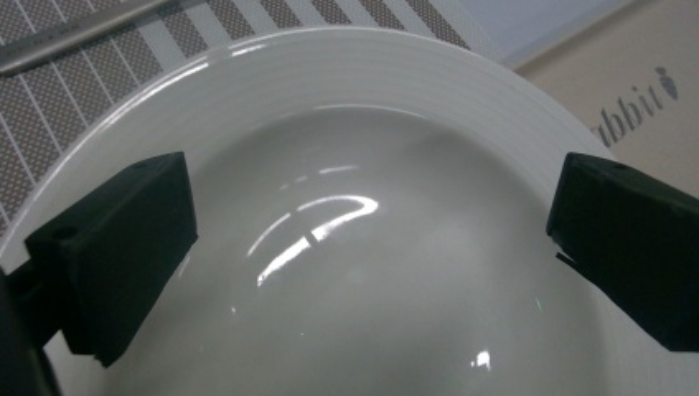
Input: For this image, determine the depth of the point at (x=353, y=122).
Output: approximately 134 millimeters
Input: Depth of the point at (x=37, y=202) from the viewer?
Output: approximately 98 millimeters
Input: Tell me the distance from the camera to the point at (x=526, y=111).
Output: approximately 136 millimeters
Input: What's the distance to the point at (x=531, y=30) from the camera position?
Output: approximately 193 millimeters
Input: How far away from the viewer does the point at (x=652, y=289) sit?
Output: approximately 68 millimeters
